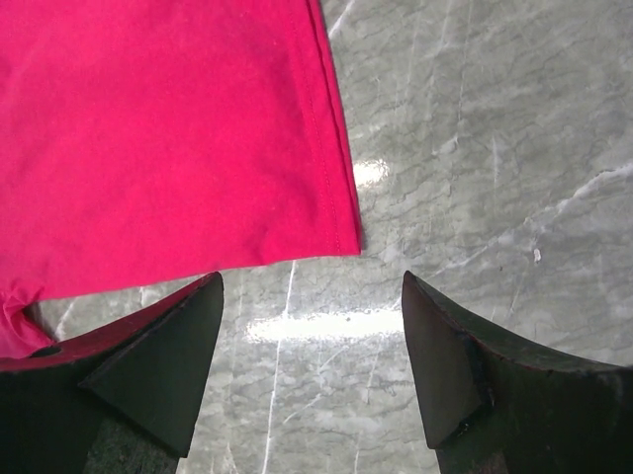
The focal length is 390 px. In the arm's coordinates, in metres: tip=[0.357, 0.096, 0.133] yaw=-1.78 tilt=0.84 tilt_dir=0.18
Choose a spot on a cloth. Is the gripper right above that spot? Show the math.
Cloth: at (174, 147)
Going straight down, the gripper lands at: (390, 242)
Offset right in the image: about -0.174 m
Offset up in the image: about 0.069 m
Image right, in the arm's axes = (cos(yaw), sin(yaw)) = (cos(-1.78), sin(-1.78)) = (-0.208, -0.978)
Image up, in the arm's axes = (-sin(yaw), cos(yaw)) = (0.978, -0.208)
Move = offset right * image right + offset up * image up = -0.174 * (-0.208, -0.978) + 0.069 * (0.978, -0.208) = (0.104, 0.156) m
Target = tip + move = (0.357, 0.096) + (0.104, 0.156) = (0.461, 0.252) m
Length of the move = sqrt(0.104^2 + 0.156^2) = 0.187 m
Lined up (within 0.02 m)? 0.187 >= 0.02, so no
